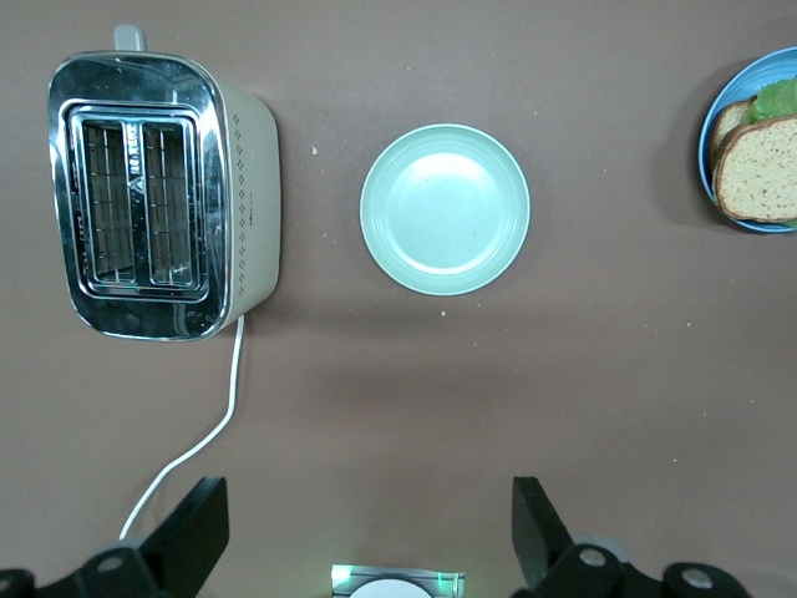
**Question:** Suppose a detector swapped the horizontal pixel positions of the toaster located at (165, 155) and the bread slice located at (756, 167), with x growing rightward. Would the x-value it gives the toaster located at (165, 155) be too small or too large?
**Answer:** too large

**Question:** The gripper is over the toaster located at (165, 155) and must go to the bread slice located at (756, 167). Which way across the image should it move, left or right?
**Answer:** right

